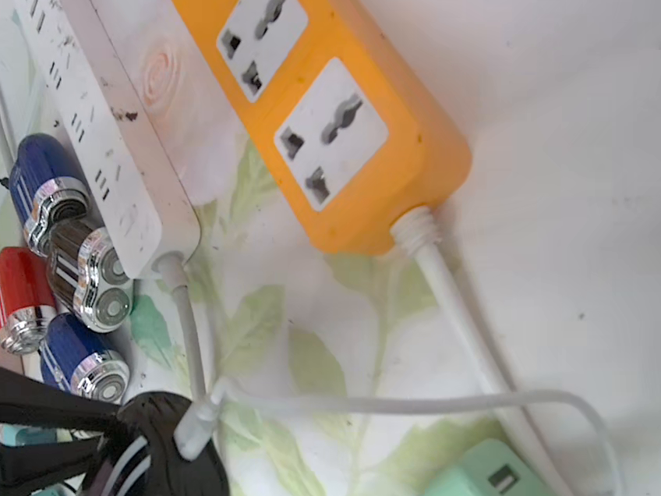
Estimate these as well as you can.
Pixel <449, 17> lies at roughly 19 centimeters from the camera.
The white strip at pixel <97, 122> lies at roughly 27 centimeters from the camera.
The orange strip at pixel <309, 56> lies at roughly 18 centimeters from the camera.
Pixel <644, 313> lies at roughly 16 centimeters from the camera.
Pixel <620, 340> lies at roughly 16 centimeters from the camera.
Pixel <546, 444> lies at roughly 17 centimeters from the camera.
